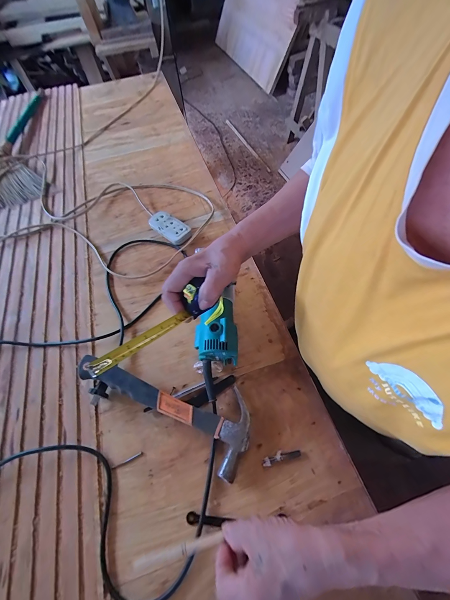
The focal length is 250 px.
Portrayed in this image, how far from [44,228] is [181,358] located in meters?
0.56

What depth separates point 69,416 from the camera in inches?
17.91

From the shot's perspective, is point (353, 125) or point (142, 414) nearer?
point (353, 125)

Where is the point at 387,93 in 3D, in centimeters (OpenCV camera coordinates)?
(11.2, -14.3, 17.5)

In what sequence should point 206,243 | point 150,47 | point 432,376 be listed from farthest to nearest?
point 150,47, point 206,243, point 432,376

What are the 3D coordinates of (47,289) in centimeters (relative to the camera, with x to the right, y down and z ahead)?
(-42.9, -2.6, 60.9)

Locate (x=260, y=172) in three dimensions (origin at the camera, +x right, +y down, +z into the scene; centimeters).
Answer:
(28.8, -102.7, 202.9)

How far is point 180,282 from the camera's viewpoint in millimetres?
354

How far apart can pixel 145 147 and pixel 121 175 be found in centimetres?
17.4

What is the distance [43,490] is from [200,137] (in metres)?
2.69

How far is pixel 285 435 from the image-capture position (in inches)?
16.37

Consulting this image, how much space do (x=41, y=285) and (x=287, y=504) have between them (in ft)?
2.25

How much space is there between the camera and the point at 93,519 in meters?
0.38

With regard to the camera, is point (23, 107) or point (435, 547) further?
point (23, 107)

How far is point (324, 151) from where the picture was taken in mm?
256

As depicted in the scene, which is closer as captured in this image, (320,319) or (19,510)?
(320,319)

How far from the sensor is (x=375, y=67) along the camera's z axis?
18.3 centimetres

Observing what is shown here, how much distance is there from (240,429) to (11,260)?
0.70 m

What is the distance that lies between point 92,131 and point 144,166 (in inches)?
13.30

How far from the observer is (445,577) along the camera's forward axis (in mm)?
230

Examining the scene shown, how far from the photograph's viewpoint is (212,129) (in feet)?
8.11

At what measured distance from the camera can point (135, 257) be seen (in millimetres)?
633

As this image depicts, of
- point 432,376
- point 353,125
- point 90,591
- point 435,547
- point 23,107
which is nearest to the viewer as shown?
point 432,376
